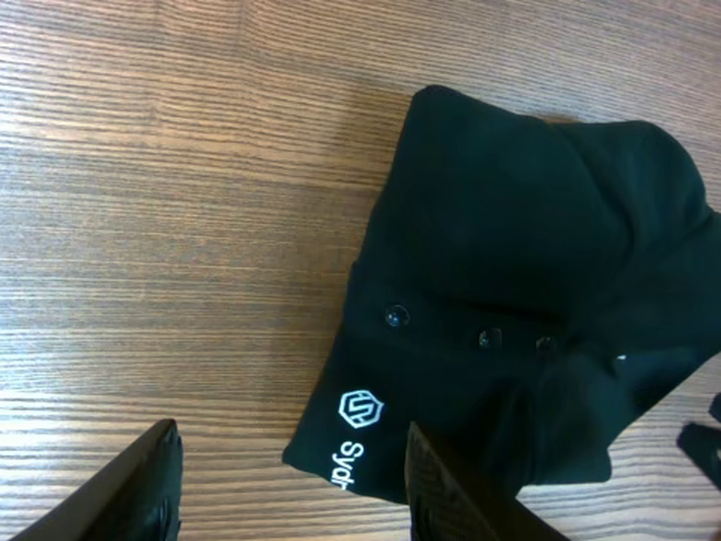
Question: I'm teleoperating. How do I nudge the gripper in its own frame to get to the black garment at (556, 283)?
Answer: 0.130 m right; 0.040 m down; 0.145 m forward

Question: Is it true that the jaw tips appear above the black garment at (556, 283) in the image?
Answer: Nope

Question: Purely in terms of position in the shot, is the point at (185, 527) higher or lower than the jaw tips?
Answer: Lower

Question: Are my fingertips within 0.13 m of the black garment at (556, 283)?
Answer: Nope

